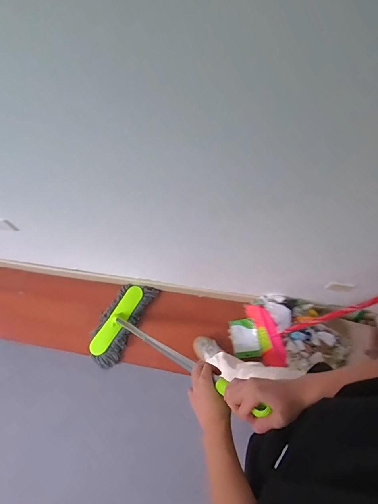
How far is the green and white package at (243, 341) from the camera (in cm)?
146.3
